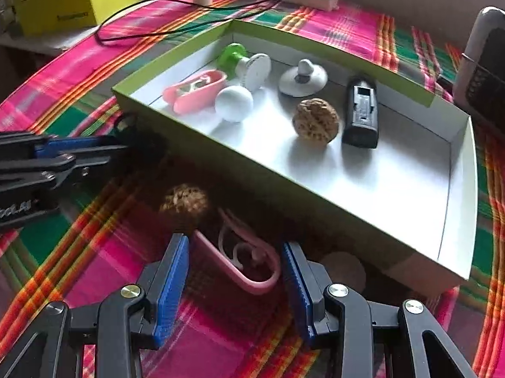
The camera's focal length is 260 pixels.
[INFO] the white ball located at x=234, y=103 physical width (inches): 1
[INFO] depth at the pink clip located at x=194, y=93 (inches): 7
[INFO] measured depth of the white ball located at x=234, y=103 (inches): 7
